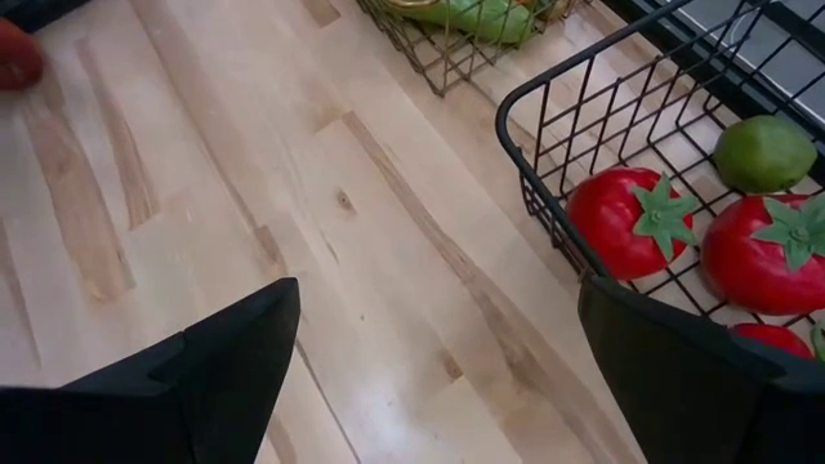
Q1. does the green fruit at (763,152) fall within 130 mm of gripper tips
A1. Nope

